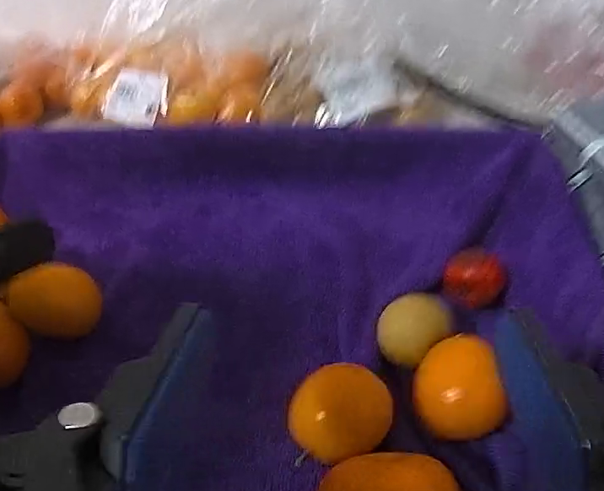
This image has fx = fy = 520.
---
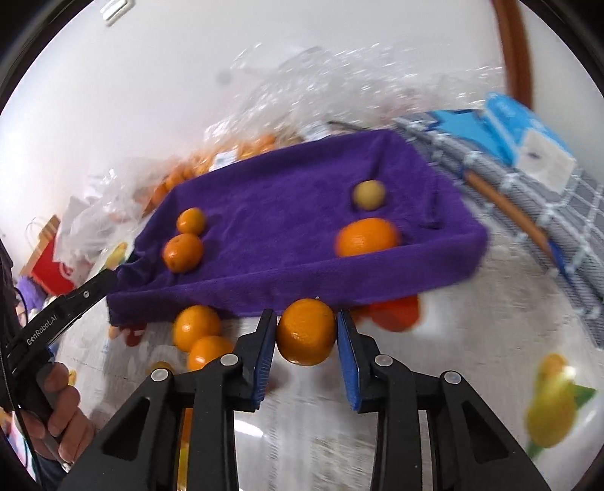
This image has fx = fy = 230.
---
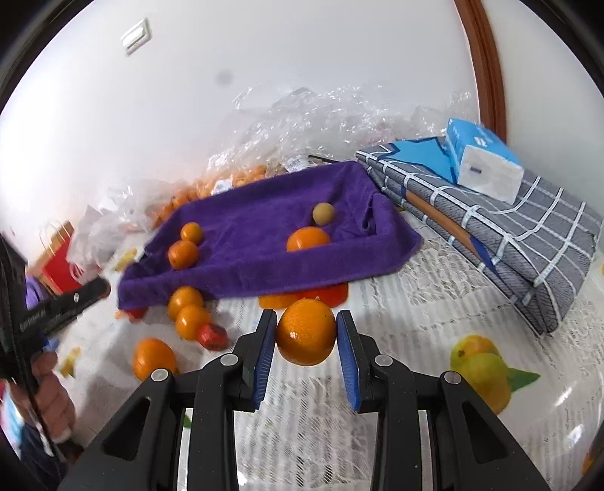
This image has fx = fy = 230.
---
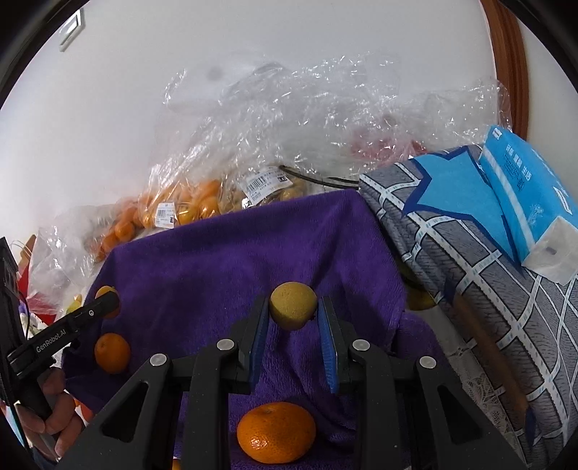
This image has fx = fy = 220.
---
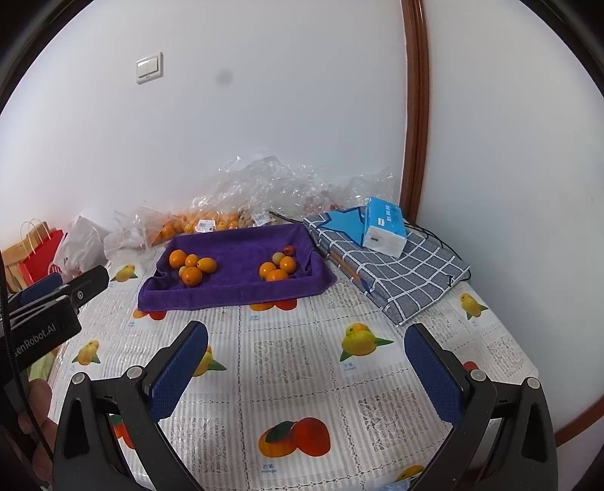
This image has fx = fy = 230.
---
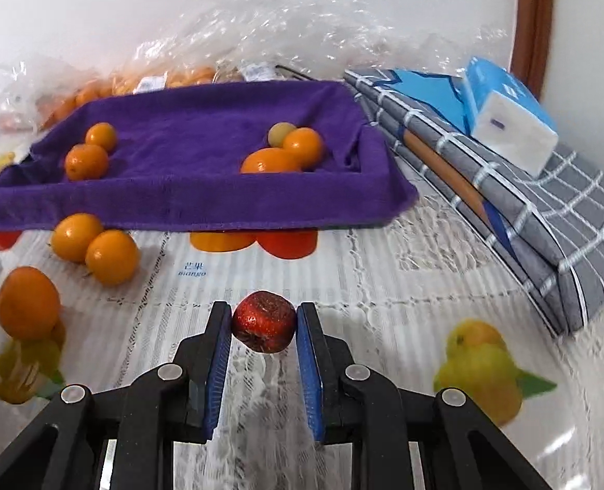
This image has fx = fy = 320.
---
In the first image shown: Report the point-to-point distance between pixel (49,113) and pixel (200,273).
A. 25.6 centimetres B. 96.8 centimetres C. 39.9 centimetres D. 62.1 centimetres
A.
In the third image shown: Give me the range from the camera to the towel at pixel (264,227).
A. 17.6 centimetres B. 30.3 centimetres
B.
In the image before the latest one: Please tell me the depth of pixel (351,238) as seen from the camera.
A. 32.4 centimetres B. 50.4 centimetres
B.
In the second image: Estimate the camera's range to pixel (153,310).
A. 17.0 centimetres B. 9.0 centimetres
A.
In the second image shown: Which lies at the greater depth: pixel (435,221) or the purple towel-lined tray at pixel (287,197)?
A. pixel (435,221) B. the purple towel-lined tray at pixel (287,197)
B.
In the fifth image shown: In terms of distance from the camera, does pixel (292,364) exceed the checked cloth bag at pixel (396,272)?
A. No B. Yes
A.
